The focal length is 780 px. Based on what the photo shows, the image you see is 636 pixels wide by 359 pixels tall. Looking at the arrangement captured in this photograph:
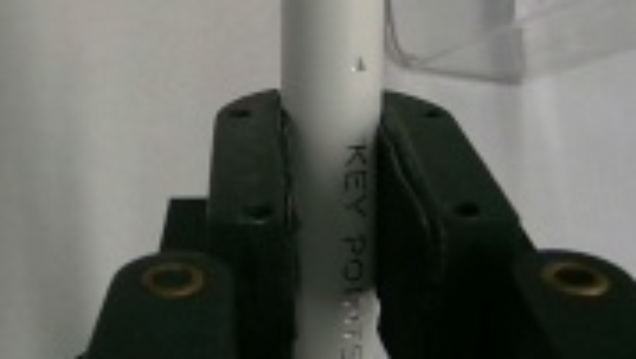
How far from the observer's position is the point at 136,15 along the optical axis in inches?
6.77

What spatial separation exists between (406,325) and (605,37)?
14.6 centimetres

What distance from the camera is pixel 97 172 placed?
0.16 m

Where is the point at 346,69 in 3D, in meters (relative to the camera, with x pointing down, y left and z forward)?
(-0.012, -0.003, 0.085)

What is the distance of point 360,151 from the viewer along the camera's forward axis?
0.287 ft

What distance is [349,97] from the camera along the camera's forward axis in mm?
86

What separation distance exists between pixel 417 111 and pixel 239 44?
102mm

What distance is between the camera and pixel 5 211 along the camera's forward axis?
14.8cm

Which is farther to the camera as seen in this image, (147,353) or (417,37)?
(417,37)

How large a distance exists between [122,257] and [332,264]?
0.274 ft

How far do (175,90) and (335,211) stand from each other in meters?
0.10

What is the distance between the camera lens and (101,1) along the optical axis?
0.548ft

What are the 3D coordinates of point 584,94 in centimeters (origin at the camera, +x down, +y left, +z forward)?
(-3.0, -9.1, 27.1)

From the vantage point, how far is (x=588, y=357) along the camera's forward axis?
0.195 feet

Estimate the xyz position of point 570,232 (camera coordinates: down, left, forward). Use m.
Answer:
(0.016, -0.079, 0.253)

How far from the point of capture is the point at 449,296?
74 millimetres

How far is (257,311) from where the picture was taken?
0.240ft

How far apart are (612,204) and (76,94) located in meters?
0.19
